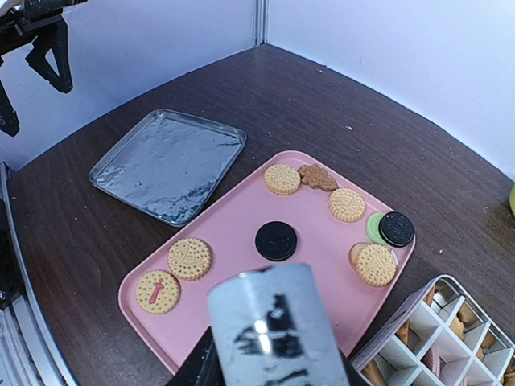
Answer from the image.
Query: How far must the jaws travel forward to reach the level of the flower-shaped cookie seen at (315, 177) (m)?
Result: 0.270m
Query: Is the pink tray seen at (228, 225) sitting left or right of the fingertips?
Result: left
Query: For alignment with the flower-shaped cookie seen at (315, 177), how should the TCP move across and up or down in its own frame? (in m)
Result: right: 0.069m, then down: 0.038m
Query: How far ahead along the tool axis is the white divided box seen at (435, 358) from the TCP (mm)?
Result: 43mm
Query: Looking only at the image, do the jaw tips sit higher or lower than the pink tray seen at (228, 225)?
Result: lower
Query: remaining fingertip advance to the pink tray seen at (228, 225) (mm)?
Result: 210mm
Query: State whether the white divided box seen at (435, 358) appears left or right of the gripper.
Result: right
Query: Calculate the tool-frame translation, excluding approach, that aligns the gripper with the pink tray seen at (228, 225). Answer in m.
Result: left: 0.041m, then down: 0.076m
